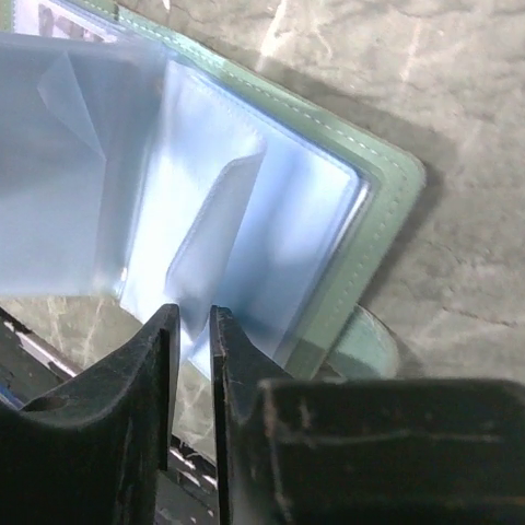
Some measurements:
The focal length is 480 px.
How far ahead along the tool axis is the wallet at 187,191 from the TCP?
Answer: That'd be 0.027 meters.
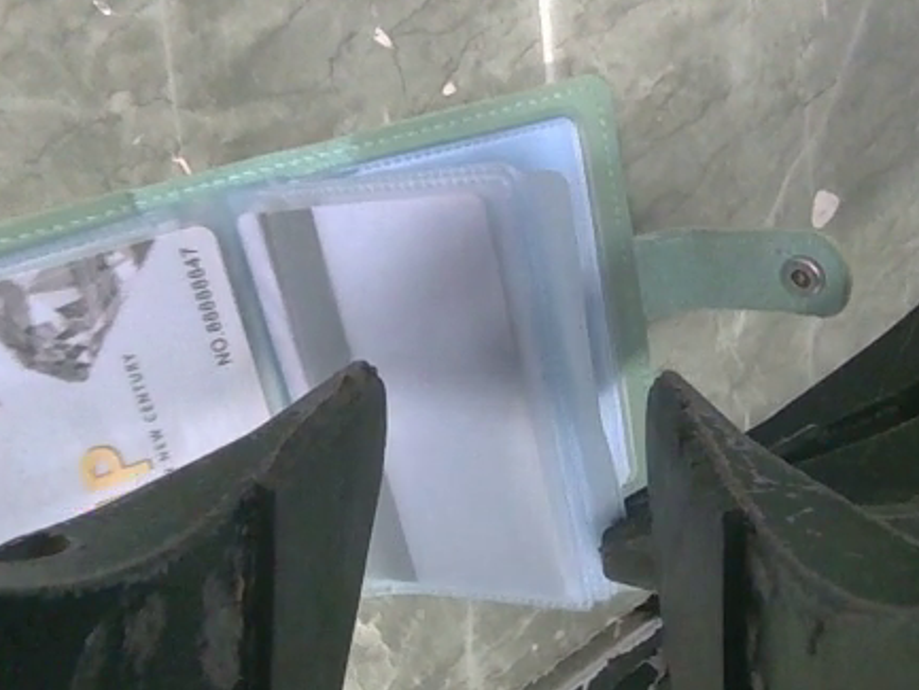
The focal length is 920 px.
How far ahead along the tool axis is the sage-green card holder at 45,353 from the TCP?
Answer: That'd be 0.018 meters.
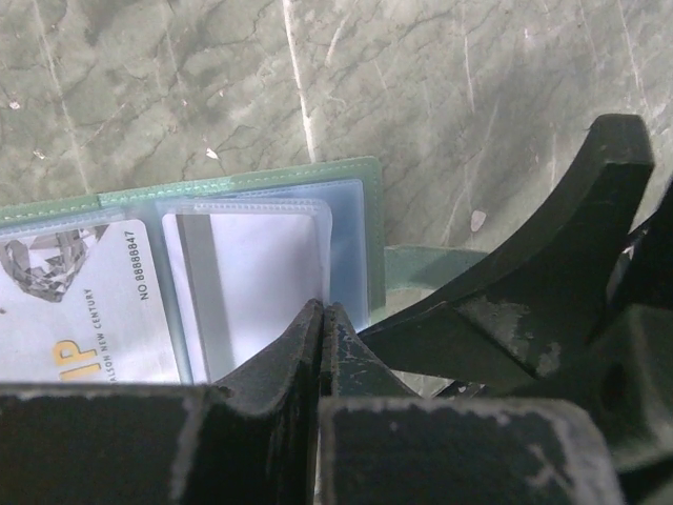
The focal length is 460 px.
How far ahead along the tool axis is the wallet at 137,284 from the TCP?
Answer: That'd be 0.010 meters.
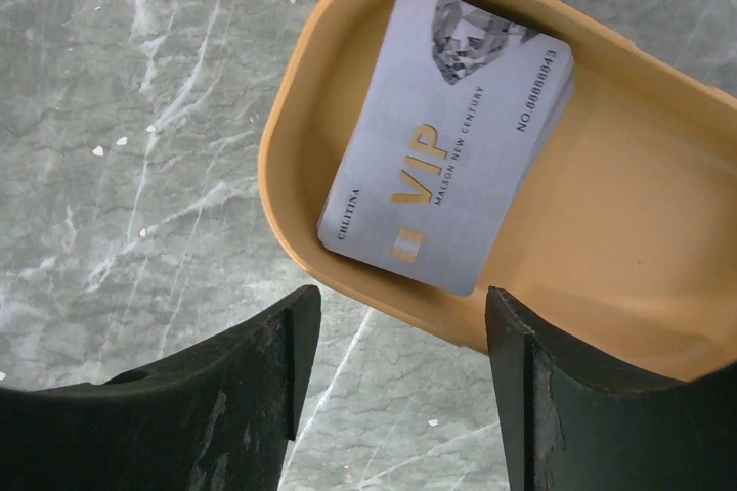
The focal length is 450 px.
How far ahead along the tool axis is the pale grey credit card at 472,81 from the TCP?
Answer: That'd be 0.042 meters.
